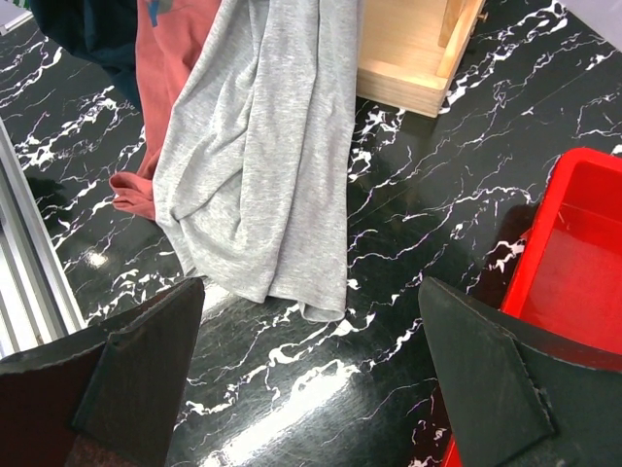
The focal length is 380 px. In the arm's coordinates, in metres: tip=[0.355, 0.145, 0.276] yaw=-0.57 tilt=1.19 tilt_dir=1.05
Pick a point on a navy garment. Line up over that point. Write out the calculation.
Navy garment: at (95, 29)
Going straight down, the gripper lands at: (344, 333)
Gap right in the image ~ -0.250 m
Gap up in the image ~ 0.307 m
Image right, in the arm's axes = (cos(yaw), sin(yaw)) = (cos(-0.57), sin(-0.57)) = (0.842, -0.540)
Image up, in the arm's axes = (-sin(yaw), cos(yaw)) = (0.540, 0.842)
Move = gap right * image right + gap up * image up = -0.250 * (0.842, -0.540) + 0.307 * (0.540, 0.842) = (-0.045, 0.393) m
Target = tip + move = (0.355, 0.145) + (-0.045, 0.393) = (0.310, 0.538) m
Length of the move = sqrt((-0.045)**2 + 0.393**2) = 0.396 m
Already lined up (within 0.02 m)? 0.396 >= 0.02, so no
